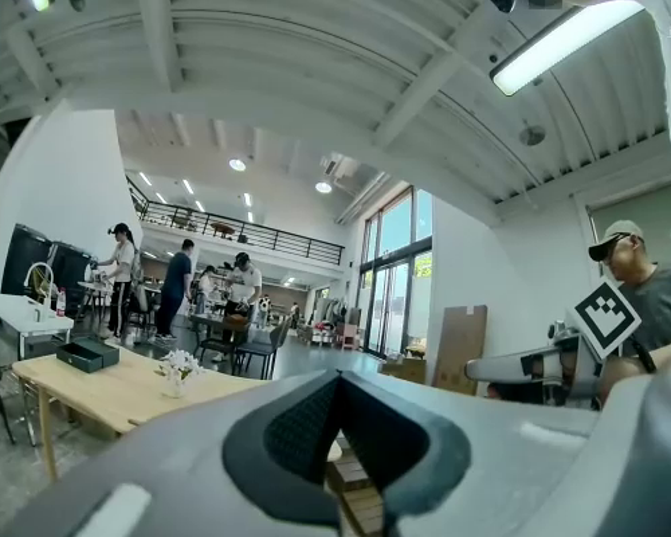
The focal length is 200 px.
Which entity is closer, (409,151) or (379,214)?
(409,151)

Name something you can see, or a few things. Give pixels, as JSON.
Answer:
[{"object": "table", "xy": [108, 388]}]

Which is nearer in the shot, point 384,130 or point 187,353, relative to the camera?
point 187,353

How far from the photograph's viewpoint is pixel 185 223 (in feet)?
19.766

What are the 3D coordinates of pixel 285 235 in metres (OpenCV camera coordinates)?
(-1.756, -1.152, 6.911)

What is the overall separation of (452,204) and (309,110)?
178.7cm

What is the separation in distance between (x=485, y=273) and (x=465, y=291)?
39.6 cm

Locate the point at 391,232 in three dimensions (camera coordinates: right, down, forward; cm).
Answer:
(152.7, -97.9, 540.7)

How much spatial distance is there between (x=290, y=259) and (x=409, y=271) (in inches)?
155.99

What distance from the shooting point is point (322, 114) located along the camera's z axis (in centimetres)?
148.4

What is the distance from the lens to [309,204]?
7305 millimetres

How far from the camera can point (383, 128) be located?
1.475 m

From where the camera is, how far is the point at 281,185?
705.2 cm

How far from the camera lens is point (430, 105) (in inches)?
49.28

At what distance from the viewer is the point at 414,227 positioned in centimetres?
443.5

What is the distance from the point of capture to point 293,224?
7101 millimetres

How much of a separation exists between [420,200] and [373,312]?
309.3cm

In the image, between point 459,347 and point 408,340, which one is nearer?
point 459,347
